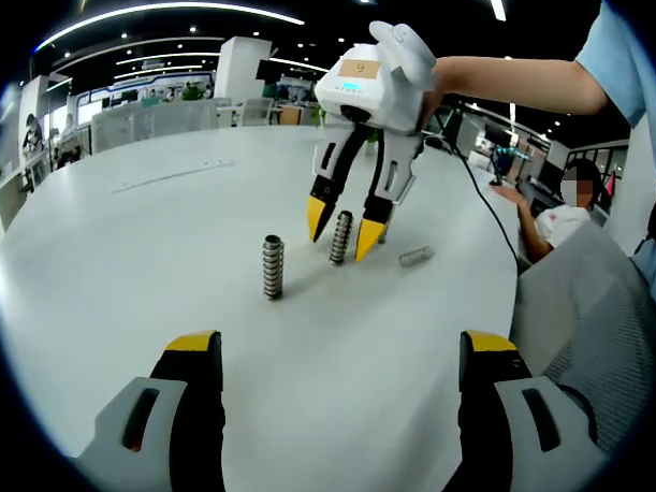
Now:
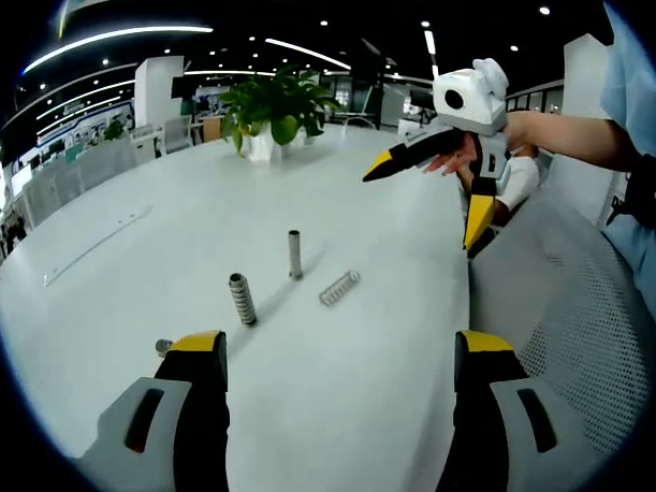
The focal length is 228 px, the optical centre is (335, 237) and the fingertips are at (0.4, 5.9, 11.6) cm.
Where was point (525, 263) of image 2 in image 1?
[562, 282]
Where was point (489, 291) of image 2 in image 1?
[529, 310]
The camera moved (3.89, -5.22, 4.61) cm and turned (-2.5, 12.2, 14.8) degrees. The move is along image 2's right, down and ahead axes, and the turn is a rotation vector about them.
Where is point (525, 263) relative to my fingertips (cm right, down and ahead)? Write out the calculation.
In image 1: (562, 282)
Lens distortion: too large to triangulate
Depth: about 18.8 cm
Right of the camera: about 21.3 cm
Down from the camera: about 3.0 cm
Offset = (right, down, depth) - fingertips = (21.3, 3.0, 18.8) - (0.4, 5.9, 11.6) = (20.9, -2.9, 7.2) cm
Between the fingers? no
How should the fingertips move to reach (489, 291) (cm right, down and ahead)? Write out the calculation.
In image 1: (529, 310)
Lens distortion: too large to triangulate
Depth: about 22.5 cm
Right of the camera: about 18.6 cm
Down from the camera: about 6.6 cm
Offset = (right, down, depth) - fingertips = (18.6, 6.6, 22.5) - (0.4, 5.9, 11.6) = (18.2, 0.7, 10.9) cm
Between the fingers? no
